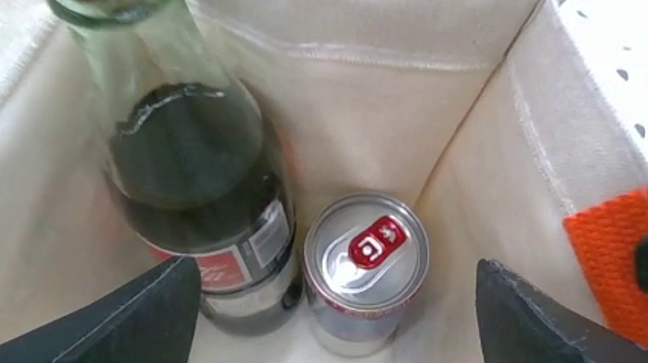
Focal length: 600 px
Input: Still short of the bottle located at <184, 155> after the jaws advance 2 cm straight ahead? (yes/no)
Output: Yes
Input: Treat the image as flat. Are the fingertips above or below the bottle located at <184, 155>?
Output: Below
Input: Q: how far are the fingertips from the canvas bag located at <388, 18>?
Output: Roughly 6.7 cm
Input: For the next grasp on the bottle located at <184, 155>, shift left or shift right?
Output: Left
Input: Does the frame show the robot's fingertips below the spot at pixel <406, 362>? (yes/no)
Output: No
